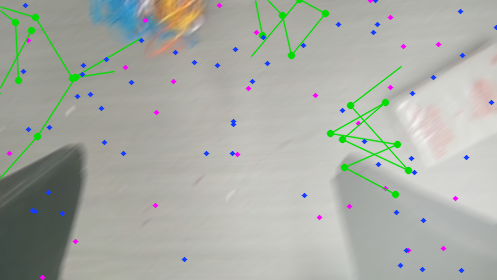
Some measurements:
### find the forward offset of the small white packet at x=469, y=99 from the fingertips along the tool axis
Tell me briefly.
17.2 cm.

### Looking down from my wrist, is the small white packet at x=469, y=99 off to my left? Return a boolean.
false

